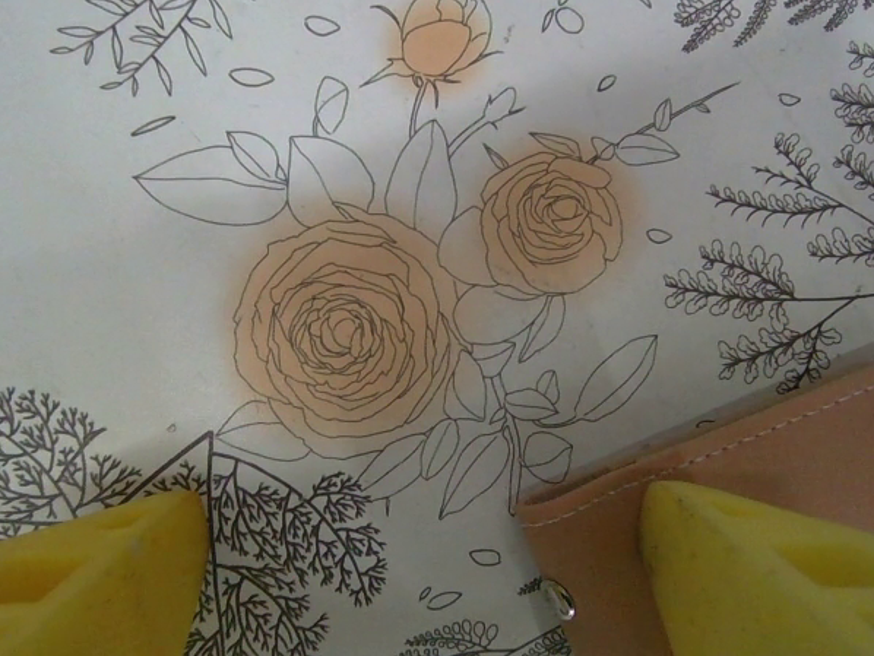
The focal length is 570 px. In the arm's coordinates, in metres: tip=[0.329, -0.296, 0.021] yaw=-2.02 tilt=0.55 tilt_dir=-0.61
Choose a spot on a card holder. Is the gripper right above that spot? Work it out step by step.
Card holder: at (800, 456)
Spot straight below the gripper: (421, 507)
Error right in the picture ≈ 0.063 m
Error up in the picture ≈ 0.008 m
Picture right, in the arm's axes = (cos(yaw), sin(yaw)) = (cos(-2.02), sin(-2.02)) = (-0.434, -0.901)
Picture up, in the arm's axes = (-sin(yaw), cos(yaw)) = (0.901, -0.434)
Move = error right × picture right + error up × picture up = 0.063 × (-0.434, -0.901) + 0.008 × (0.901, -0.434) = (-0.020, -0.060) m
Target = tip + move = (0.329, -0.296) + (-0.020, -0.060) = (0.309, -0.356) m
Distance to move = √((-0.020)² + (-0.060)²) = 0.063 m
Lined up (within 0.02 m)? 0.063 ≥ 0.02, so no
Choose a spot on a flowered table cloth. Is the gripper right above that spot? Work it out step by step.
Flowered table cloth: at (348, 247)
Spot straight below the gripper: (421, 507)
Error right in the picture ≈ -0.013 m
Error up in the picture ≈ 0.045 m
Picture right, in the arm's axes = (cos(yaw), sin(yaw)) = (cos(-2.02), sin(-2.02)) = (-0.434, -0.901)
Picture up, in the arm's axes = (-sin(yaw), cos(yaw)) = (0.901, -0.434)
Move = error right × picture right + error up × picture up = -0.013 × (-0.434, -0.901) + 0.045 × (0.901, -0.434) = (0.046, -0.008) m
Target = tip + move = (0.329, -0.296) + (0.046, -0.008) = (0.375, -0.304) m
Distance to move = √(0.046² + (-0.008)²) = 0.047 m
Lined up (within 0.02 m)? 0.047 ≥ 0.02, so no
